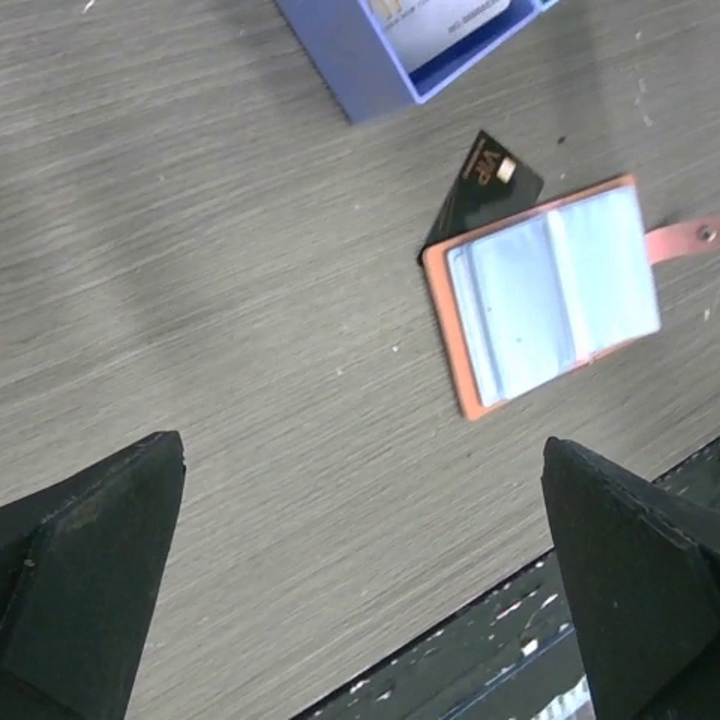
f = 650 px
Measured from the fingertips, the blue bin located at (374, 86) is 0.192 m away.
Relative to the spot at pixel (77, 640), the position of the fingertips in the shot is higher.
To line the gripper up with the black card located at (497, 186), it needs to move 0.075 m to the right.
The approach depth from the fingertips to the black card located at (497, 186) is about 0.232 m.
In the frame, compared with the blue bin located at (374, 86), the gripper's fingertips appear lower.
